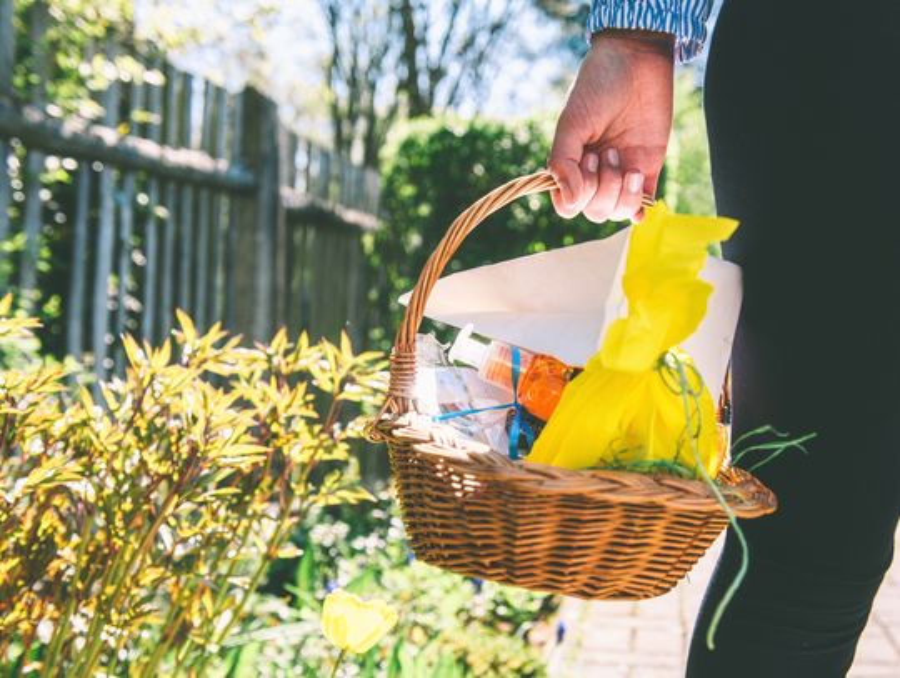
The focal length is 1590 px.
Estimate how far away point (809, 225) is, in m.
1.469
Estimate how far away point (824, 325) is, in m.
1.461
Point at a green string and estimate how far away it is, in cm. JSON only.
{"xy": [722, 503], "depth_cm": 127.5}
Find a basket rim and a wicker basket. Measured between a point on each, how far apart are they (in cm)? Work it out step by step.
Basket rim: pixel (570, 478), depth ≈ 130.9 cm
Wicker basket: pixel (540, 498), depth ≈ 135.2 cm
Offset across the image ≈ 3.0 cm
Depth offset = 135.2 - 130.9 = 4.3 cm
Distance = sqrt(offset across the image^2 + depth offset^2) = sqrt(3.0^2 + 4.3^2) = 5.2 cm
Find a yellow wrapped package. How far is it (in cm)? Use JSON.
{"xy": [647, 363], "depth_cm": 133.5}
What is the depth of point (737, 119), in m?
1.521
